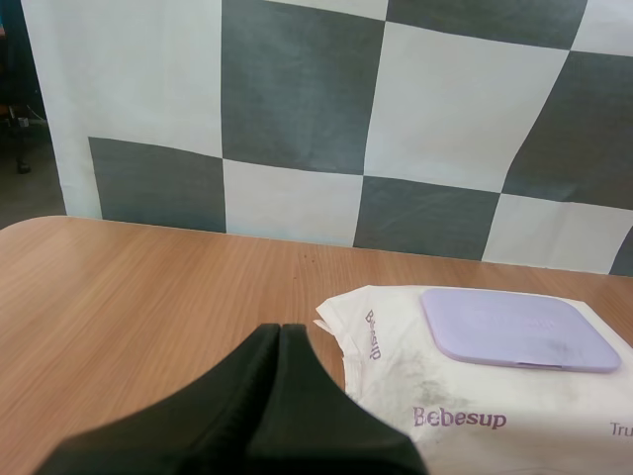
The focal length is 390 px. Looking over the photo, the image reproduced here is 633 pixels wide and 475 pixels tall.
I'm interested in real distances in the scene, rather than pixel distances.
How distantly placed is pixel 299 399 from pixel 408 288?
21.2 centimetres

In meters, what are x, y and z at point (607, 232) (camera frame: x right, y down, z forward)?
(0.320, -0.005, 0.428)

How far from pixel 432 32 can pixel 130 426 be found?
37.7cm

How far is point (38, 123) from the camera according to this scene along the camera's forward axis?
264.8cm

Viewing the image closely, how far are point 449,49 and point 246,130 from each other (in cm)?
21.1

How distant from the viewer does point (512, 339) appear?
0.754 feet

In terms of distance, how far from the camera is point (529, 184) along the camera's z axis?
1.335ft

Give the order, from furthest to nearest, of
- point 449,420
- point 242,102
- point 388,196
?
1. point 388,196
2. point 242,102
3. point 449,420

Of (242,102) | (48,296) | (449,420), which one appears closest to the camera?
(449,420)

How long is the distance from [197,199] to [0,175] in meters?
2.327

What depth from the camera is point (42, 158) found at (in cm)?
235.0

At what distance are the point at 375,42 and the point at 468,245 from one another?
0.245 meters

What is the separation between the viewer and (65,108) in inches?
16.30

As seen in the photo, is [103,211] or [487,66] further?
[103,211]

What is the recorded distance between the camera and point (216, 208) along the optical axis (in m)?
0.450

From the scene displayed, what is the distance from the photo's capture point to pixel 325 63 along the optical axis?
369 mm

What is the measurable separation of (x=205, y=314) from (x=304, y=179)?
178 millimetres

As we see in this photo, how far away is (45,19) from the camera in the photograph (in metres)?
0.373

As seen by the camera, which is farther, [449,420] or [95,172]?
[95,172]

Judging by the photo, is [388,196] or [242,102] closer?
[242,102]

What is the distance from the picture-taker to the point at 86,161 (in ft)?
1.448

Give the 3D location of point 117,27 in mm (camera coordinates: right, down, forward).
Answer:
(-199, -202, 367)

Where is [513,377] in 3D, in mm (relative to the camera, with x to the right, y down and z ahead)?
(105, 78, 211)
